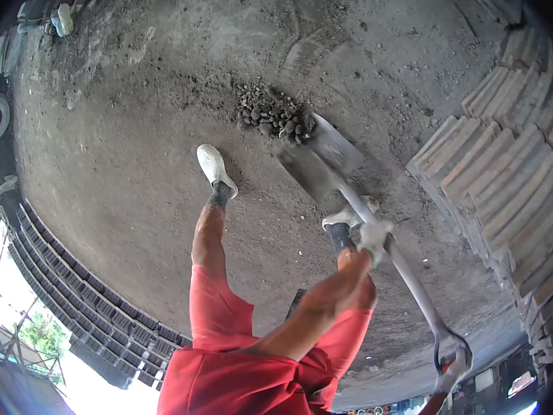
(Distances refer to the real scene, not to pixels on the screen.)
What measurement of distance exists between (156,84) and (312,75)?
66.4 centimetres

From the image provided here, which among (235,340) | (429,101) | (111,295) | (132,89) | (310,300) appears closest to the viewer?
(310,300)

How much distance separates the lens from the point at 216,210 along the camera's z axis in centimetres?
64.0

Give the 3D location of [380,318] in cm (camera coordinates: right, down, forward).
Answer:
(75.1, 79.5, 124.7)

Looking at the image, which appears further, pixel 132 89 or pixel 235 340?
pixel 132 89

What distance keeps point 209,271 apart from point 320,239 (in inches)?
24.02

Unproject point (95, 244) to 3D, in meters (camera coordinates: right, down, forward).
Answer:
(-1.721, 0.348, 1.454)

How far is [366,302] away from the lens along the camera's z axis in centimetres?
45.1

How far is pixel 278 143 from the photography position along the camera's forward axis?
30.39 inches

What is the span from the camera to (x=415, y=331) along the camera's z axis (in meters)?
1.34

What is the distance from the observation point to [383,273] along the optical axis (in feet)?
3.32

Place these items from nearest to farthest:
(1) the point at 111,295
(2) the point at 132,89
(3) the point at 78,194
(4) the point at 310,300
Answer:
(4) the point at 310,300 → (2) the point at 132,89 → (3) the point at 78,194 → (1) the point at 111,295

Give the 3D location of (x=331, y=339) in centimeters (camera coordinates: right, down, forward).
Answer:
(13.3, 31.7, 42.8)

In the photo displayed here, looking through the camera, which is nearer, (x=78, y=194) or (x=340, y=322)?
(x=340, y=322)

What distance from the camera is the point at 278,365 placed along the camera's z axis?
0.627 ft

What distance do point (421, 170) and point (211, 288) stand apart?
0.75m

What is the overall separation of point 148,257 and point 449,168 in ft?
5.78

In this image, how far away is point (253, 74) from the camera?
65.8 centimetres

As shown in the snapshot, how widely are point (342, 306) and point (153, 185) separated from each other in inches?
41.24

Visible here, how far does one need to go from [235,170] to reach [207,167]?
0.12 meters

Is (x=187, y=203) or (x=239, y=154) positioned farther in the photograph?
(x=187, y=203)

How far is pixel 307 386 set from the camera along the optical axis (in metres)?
0.34

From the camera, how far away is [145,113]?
2.577ft
